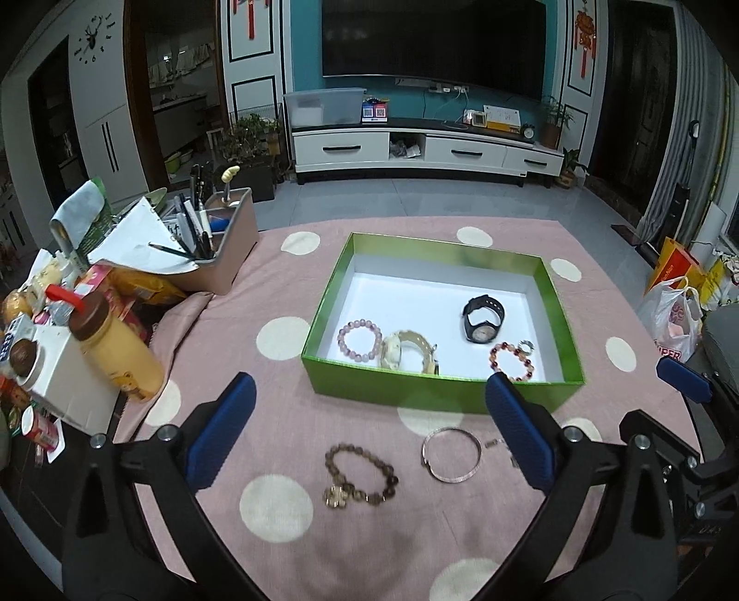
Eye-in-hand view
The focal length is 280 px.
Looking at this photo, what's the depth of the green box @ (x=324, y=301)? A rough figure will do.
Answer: 0.29 metres
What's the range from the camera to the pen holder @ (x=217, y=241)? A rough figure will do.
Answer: 0.39 metres
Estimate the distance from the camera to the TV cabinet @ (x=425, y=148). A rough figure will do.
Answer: 1.64 metres
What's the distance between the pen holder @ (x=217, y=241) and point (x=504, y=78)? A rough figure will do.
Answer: 2.21 metres
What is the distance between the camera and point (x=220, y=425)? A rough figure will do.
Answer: 0.08 metres
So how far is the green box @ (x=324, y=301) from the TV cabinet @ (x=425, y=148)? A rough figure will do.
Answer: 1.70 metres
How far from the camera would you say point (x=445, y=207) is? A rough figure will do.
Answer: 1.55 metres
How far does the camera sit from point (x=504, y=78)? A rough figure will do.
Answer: 1.46 metres
